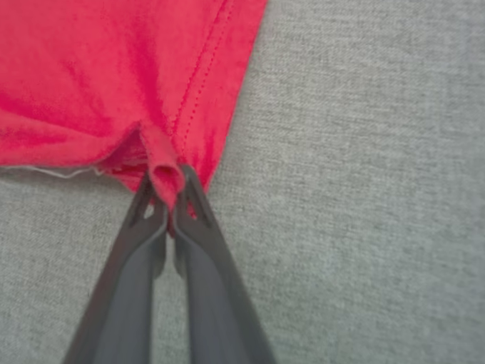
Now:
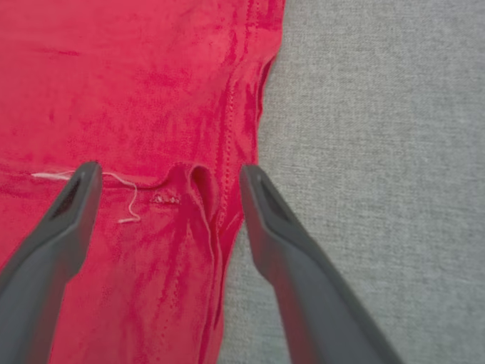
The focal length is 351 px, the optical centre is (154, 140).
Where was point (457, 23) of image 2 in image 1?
out of view
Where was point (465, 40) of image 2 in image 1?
out of view
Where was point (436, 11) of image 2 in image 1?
out of view
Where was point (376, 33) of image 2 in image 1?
out of view
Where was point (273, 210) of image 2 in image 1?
on the gripper
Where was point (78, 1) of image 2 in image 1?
out of view
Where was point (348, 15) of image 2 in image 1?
out of view
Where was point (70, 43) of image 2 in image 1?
out of view
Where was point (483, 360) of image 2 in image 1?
out of view
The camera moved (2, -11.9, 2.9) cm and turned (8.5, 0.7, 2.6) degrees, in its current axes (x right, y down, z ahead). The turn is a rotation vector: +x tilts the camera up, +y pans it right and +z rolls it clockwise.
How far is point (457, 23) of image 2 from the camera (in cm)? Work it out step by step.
Same point in image 1: out of view, so can't triangulate
Estimated depth ≈ 16.5 cm
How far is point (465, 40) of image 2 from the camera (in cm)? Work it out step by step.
Same point in image 1: out of view, so can't triangulate
Estimated depth ≈ 15.9 cm
